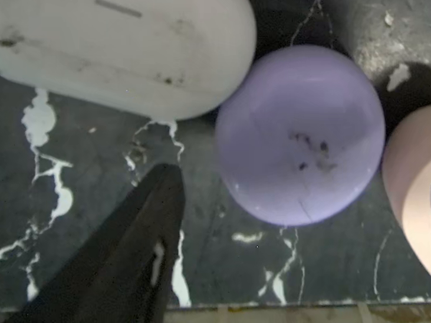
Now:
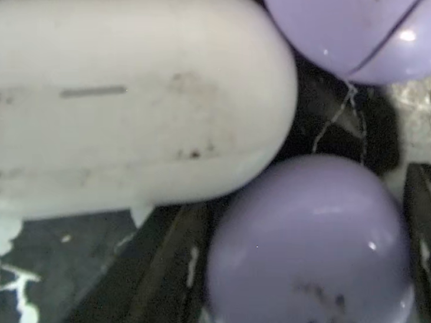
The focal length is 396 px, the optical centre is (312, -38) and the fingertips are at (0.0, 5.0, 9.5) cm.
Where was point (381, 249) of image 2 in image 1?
[354, 107]
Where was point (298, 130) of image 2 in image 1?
[276, 32]
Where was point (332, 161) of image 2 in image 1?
[308, 47]
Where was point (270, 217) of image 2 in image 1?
[264, 90]
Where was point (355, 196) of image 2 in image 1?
[331, 69]
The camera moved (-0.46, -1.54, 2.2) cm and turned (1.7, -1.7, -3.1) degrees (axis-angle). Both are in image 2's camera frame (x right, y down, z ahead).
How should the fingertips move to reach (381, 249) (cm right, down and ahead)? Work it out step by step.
Same point in image 1: (354, 107)
Lens distortion: small
Without the rotation = (354, 107) rotated by (-1.7, 1.7, 3.1) degrees = (358, 123)
Disparity in y = 123 - 249 = -126 px
Pixels from centre = 123 - (-38) = 161 px
Depth = (focal length * move down - pixels from centre * move ahead) / disparity = (396 * (-1.54) - 161 * 2.2) / (-126) = (-609.84 - 354.2) / (-126) = -964.04 / (-126) = 7.7 cm
Right of the camera ~ 1.3 cm
Down from the camera ~ 5.2 cm
From the fingertips = (right, down, depth) - fingertips = (1.3, 5.2, 7.7) - (0.0, 5.0, 9.5) = (1.3, 0.2, -1.8) cm
Between the fingers? yes
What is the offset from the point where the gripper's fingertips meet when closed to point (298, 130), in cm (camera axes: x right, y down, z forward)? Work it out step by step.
Same point in image 1: (276, 32)
Lens distortion: small
Without the rotation = (276, 32) rotated by (-1.7, 1.7, 3.1) degrees = (284, 42)
Disparity in y = 42 - 130 = -88 px
Pixels from centre = 42 - (-38) = 80 px
Depth = (focal length * move down - pixels from centre * move ahead) / disparity = (396 * (-1.54) - 80 * 2.2) / (-88) = (-609.84 - 176) / (-88) = -785.84 / (-88) = 8.9 cm
Right of the camera ~ -0.3 cm
Down from the camera ~ 3.5 cm
From the fingertips = (right, down, depth) - fingertips = (-0.3, 3.5, 8.9) - (0.0, 5.0, 9.5) = (-0.3, -1.5, -0.6) cm
Between the fingers? maybe
